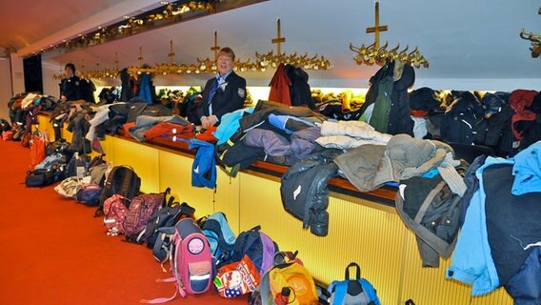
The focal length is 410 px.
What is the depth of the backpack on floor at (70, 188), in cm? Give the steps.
Opposite edges: (76, 176), (63, 197)
Physical size ≈ 29.4 cm
Size in the image = sqrt((76 - 63)^2 + (197 - 176)^2) = 25 px
Distance = focal length * physical size / size in the image = 410 * 29.4 / 25 = 482.2 cm
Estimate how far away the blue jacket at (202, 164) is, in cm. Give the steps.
Opposite edges: (200, 140), (204, 187)
Physical size ≈ 37.7 cm
Size in the image = sqrt((204 - 200)^2 + (187 - 140)^2) = 47 px
Distance = focal length * physical size / size in the image = 410 * 37.7 / 47 = 328.9 cm
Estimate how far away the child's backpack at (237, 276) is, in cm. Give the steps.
Opposite edges: (216, 289), (257, 269)
Physical size ≈ 29.9 cm
Size in the image = sqrt((257 - 216)^2 + (289 - 269)^2) = 46 px
Distance = focal length * physical size / size in the image = 410 * 29.9 / 46 = 266.5 cm
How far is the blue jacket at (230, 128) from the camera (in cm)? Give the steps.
Opposite edges: (249, 106), (217, 145)
Physical size ≈ 36.0 cm
Size in the image = sqrt((249 - 217)^2 + (145 - 106)^2) = 50 px
Distance = focal length * physical size / size in the image = 410 * 36.0 / 50 = 295.2 cm
